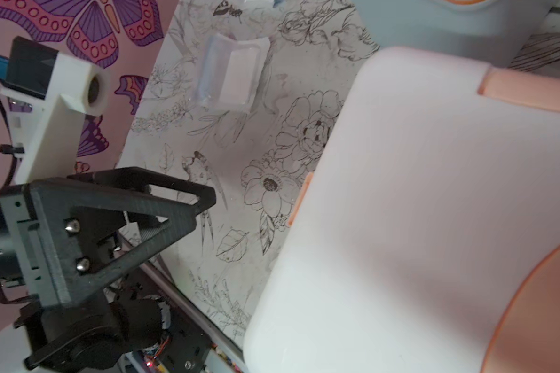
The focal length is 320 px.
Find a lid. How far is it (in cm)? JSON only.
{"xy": [457, 182], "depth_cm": 15.8}
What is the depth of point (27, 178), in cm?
19.8
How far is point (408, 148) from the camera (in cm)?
17.2
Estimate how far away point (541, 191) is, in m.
0.14
